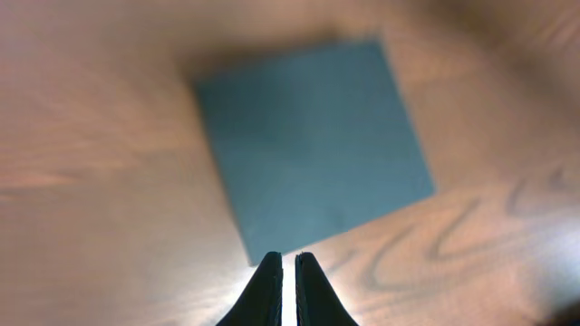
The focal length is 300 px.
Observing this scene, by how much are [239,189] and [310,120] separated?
9.1cm

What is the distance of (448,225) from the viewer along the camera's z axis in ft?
1.286

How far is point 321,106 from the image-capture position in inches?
11.02

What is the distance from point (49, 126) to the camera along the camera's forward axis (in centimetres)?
30.5

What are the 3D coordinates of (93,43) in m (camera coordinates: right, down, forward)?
(-0.219, -0.133, 0.322)

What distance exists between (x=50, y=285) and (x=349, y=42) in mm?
387

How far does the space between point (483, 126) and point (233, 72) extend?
36.3 centimetres

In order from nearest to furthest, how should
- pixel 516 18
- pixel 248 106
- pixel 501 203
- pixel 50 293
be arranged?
1. pixel 248 106
2. pixel 50 293
3. pixel 501 203
4. pixel 516 18

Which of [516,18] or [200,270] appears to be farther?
[516,18]

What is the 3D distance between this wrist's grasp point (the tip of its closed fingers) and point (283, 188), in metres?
0.170

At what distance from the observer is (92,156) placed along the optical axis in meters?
0.311

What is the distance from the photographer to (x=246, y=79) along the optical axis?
26.7 cm

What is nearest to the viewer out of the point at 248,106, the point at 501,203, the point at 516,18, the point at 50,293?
the point at 248,106

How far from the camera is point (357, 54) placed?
0.294 metres

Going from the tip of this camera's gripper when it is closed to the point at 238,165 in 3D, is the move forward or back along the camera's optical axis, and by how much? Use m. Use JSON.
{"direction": "forward", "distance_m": 0.163}

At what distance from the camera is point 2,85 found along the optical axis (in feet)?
0.986

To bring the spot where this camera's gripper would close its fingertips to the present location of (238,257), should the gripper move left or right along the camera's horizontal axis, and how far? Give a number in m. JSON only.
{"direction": "left", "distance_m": 0.059}

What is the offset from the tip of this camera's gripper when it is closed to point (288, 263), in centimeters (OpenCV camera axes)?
(-0.3, 8.2, 24.7)

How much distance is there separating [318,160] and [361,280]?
180 mm

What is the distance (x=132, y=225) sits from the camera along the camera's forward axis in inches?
12.33

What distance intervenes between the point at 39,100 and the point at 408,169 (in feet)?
1.274

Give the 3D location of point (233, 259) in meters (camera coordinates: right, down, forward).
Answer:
(-0.066, 0.108, 0.331)

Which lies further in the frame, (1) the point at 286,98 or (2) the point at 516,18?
(2) the point at 516,18

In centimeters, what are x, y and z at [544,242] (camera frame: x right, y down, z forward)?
(36.5, 11.4, 42.1)

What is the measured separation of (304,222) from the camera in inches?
10.49

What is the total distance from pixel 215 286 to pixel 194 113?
0.196 metres

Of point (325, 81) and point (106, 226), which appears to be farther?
point (106, 226)
